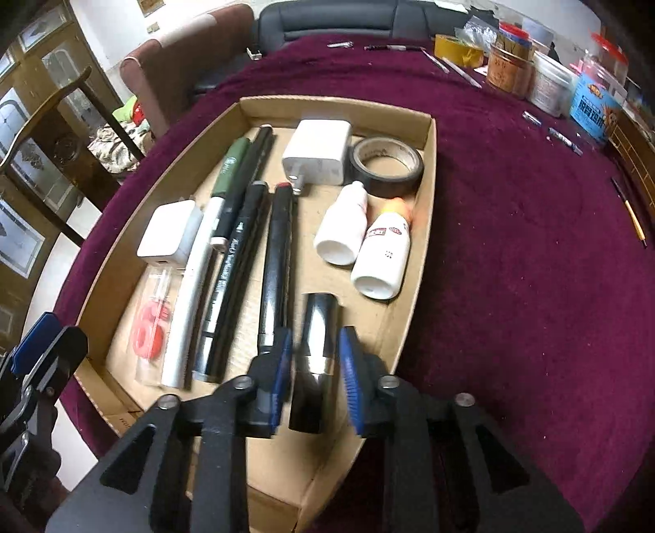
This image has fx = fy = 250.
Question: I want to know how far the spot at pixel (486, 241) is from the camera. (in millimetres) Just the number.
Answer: 154

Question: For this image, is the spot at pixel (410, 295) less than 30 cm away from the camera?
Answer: yes

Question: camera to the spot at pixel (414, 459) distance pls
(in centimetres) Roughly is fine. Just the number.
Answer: 5

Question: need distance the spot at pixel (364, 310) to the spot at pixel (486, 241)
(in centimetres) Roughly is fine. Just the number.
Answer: 11

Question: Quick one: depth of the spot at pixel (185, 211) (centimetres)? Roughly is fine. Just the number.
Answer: 17

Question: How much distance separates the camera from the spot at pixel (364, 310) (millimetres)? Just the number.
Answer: 144

